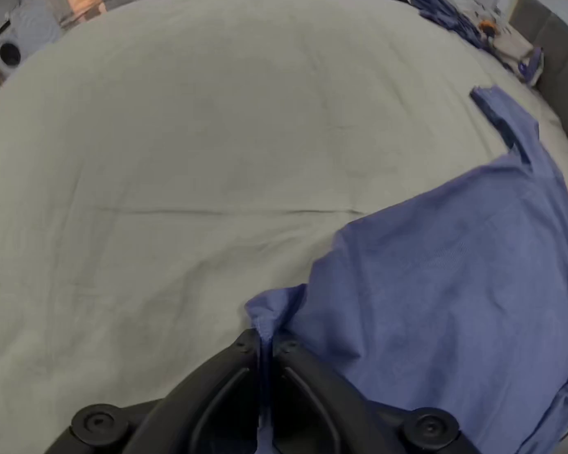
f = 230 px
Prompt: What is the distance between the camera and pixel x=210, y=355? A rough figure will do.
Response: 105 mm

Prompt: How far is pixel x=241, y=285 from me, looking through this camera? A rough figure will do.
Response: 121 mm

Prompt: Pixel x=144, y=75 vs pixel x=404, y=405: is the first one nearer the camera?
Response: no

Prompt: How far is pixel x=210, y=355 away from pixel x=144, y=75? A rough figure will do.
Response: 278 mm

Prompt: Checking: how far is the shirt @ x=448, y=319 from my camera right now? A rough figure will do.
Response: 118 mm

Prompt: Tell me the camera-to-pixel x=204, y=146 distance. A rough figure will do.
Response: 154 mm

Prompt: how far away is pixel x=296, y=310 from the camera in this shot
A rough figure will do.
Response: 114 mm

